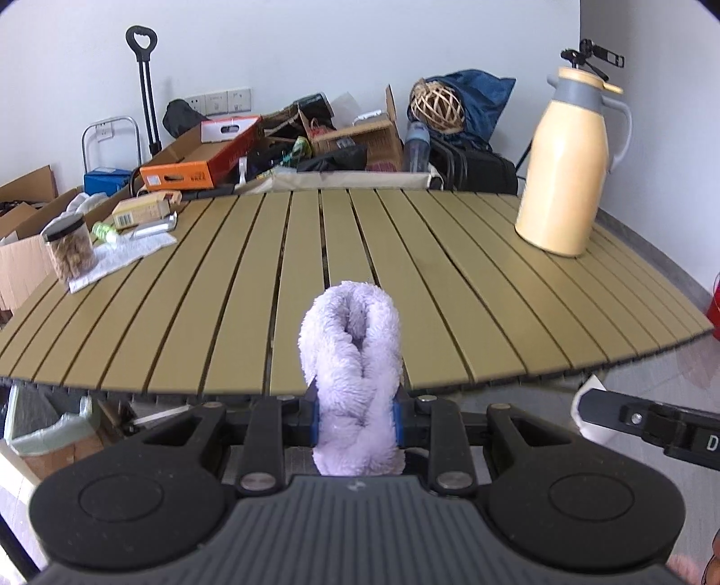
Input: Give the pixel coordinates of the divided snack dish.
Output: I'd need a view that shows the divided snack dish, and this one doesn't.
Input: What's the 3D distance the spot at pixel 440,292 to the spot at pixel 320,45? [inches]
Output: 42.0 inches
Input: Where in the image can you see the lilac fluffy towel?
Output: 351,369
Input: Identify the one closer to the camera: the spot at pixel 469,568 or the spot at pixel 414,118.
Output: The spot at pixel 469,568
